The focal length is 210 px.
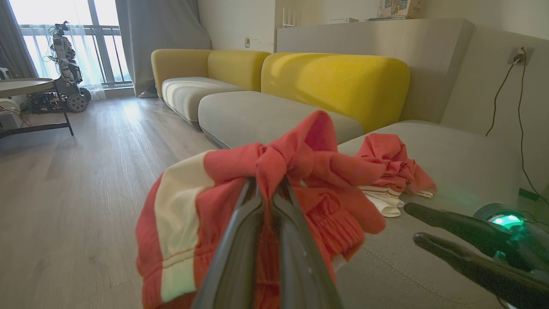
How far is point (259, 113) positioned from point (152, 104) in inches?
83.20

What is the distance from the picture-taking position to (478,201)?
19.25 inches

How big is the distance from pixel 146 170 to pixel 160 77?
5.612 feet

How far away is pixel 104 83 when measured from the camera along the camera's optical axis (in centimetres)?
295.2

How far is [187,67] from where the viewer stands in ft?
8.433

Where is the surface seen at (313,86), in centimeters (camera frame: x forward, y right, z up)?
(141.5, 27.5, 41.5)

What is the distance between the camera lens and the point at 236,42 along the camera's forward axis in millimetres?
2607

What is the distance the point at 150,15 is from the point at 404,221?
11.676 ft

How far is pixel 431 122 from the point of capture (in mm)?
1170

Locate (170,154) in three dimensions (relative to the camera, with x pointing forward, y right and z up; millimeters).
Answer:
(1441, -704, -41)

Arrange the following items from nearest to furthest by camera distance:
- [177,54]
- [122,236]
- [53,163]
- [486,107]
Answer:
[122,236] < [486,107] < [53,163] < [177,54]

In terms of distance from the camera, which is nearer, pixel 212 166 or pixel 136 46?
pixel 212 166

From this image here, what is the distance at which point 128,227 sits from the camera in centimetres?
84.3

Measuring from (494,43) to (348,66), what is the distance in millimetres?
768

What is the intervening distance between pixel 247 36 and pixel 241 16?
0.256m

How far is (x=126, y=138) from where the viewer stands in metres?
1.657

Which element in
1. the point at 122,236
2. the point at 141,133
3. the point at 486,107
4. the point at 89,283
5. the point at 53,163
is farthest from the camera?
the point at 141,133

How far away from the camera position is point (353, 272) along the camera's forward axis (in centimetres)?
40.4

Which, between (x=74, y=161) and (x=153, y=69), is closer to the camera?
(x=74, y=161)

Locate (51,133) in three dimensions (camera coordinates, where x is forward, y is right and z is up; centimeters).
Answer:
(172.8, -190.6, 13.1)

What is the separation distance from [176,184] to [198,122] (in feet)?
5.401

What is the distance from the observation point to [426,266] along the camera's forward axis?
0.353 metres

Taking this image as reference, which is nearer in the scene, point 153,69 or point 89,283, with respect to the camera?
point 89,283
